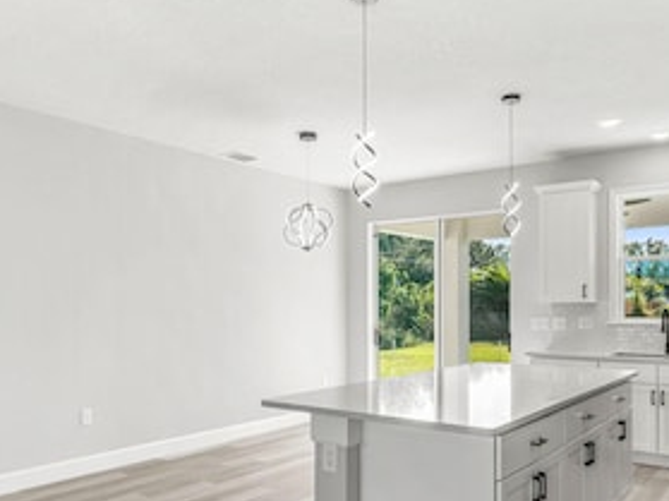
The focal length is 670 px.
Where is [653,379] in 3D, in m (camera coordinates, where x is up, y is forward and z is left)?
(-1.07, 5.46, -2.59)

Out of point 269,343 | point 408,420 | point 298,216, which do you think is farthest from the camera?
point 269,343

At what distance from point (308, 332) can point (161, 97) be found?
11.7ft

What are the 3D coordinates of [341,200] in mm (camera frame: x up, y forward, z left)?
(576, 8180, -76)

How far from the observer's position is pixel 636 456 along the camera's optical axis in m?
5.52

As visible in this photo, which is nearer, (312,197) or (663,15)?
(663,15)

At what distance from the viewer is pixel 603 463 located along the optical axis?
3.64 m

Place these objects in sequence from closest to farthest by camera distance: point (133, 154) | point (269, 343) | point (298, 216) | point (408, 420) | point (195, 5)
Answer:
point (408, 420) → point (195, 5) → point (298, 216) → point (133, 154) → point (269, 343)

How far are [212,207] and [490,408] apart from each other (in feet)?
13.8

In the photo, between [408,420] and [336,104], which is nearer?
[408,420]

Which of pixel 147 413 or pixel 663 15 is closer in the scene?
pixel 663 15

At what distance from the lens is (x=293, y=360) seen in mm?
7306

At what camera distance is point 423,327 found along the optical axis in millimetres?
7791

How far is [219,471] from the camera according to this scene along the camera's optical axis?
520 cm

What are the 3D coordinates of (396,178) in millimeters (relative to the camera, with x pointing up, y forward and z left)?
(774, 7623, -686)

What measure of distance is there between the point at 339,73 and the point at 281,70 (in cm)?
35

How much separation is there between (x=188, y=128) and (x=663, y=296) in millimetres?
4261

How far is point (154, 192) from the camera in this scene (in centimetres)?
587

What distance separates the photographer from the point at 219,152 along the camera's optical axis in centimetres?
632

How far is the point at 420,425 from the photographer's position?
8.13 feet

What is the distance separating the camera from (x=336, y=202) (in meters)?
8.12

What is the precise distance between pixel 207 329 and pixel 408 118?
270cm

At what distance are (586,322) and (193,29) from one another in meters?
4.58
